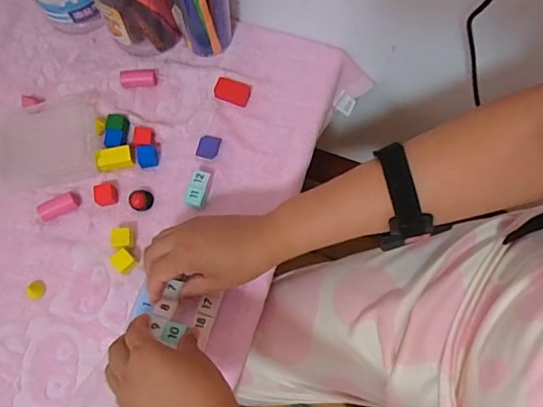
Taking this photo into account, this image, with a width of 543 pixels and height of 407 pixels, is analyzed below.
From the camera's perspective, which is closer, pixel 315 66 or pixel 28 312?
pixel 28 312

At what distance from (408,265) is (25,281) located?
42.2cm

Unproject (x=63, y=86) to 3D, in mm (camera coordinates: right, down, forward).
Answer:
(-270, -152, 613)

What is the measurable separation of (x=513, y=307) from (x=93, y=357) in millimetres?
418

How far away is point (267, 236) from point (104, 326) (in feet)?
0.744

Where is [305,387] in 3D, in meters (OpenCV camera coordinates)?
(0.038, 0.208, 0.534)

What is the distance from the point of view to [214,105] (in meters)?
0.602

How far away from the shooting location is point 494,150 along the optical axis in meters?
0.353

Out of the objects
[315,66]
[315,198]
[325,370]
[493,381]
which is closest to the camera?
[493,381]

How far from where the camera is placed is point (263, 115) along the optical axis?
599 millimetres

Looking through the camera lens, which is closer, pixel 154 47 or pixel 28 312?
pixel 28 312

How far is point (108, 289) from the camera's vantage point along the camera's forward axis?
53.4cm

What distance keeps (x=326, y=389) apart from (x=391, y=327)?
0.412ft

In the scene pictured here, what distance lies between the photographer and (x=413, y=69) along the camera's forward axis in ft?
2.034

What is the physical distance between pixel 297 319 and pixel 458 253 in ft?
0.607

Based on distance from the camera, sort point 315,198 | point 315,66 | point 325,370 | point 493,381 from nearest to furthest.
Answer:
point 493,381 → point 315,198 → point 325,370 → point 315,66

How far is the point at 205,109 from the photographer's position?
1.966 ft

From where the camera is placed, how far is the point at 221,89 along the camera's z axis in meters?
0.596

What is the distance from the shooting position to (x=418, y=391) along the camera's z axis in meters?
0.447

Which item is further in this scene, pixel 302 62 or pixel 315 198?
pixel 302 62

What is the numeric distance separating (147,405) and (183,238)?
141mm

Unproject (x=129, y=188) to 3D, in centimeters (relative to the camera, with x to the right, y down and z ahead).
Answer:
(-17.1, -1.8, 56.9)

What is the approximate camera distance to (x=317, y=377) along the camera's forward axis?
1.712 feet
